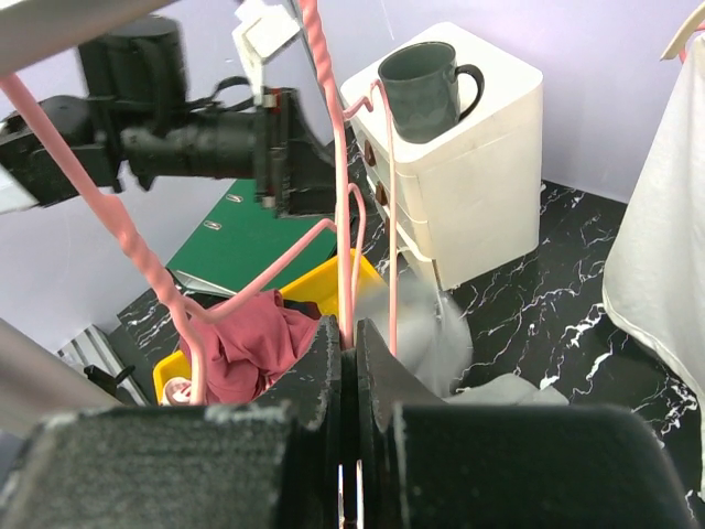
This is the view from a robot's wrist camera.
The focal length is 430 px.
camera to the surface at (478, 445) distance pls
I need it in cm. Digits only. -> 3.2
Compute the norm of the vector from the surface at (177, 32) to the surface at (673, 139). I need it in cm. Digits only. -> 41.1
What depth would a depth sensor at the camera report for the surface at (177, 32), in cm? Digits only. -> 30.3
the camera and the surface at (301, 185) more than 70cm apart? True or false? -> false
